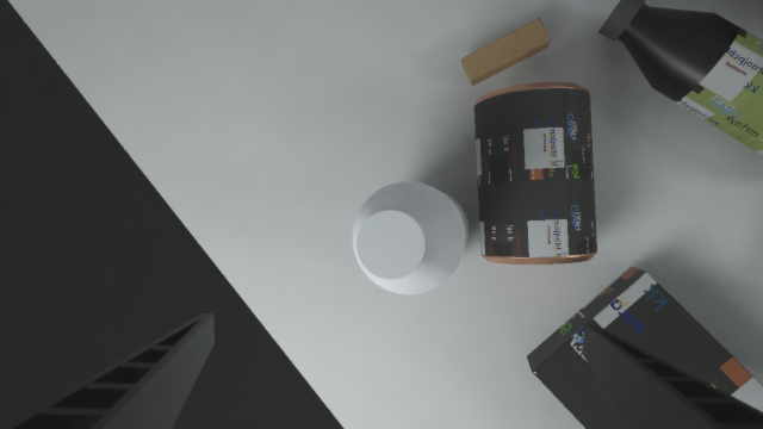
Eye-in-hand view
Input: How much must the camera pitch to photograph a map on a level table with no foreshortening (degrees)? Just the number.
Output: 11
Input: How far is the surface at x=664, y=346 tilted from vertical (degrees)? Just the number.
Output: 90
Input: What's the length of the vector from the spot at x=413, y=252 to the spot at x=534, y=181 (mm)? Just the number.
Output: 120
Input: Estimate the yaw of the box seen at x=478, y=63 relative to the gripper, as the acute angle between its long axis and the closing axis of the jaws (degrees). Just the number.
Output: 27
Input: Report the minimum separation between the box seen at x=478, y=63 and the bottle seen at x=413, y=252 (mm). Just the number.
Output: 83
